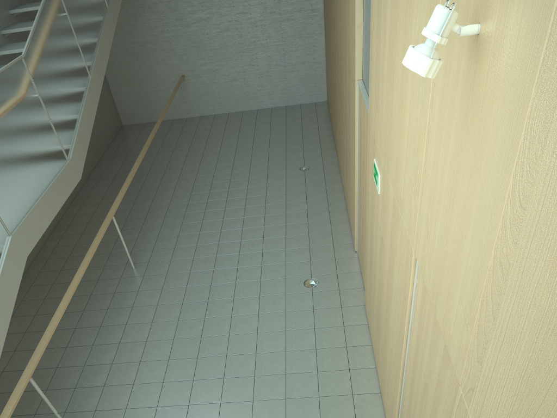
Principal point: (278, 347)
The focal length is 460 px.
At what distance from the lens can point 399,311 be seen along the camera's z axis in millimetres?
3090

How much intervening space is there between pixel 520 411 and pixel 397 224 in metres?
1.91

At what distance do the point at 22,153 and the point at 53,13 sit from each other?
1.96 m

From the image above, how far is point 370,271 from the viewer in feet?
14.9

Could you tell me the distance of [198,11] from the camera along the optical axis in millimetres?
9087

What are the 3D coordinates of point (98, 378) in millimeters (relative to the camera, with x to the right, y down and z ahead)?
(-1949, 336, 4994)

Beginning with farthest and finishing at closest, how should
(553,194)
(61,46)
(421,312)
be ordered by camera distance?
(61,46), (421,312), (553,194)

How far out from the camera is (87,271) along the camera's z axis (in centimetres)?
650

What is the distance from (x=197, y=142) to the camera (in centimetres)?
938

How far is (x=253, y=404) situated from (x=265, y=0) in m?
8.52

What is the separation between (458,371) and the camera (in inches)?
73.0

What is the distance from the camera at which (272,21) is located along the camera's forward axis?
30.1ft

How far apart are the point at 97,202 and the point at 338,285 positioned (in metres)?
4.85

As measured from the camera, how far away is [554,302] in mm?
1065

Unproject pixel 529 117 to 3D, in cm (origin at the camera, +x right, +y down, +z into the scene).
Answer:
(61, -55, 112)

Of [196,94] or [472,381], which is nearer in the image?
[472,381]

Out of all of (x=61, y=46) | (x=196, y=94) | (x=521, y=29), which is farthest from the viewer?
(x=196, y=94)

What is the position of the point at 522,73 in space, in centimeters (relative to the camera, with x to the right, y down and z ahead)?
(60, -67, 114)

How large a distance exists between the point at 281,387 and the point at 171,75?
8.48 m

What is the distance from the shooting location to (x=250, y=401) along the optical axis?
4.53 metres

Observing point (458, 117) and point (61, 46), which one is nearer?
point (458, 117)

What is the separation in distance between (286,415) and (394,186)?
228 centimetres

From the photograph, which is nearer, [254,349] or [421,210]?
[421,210]
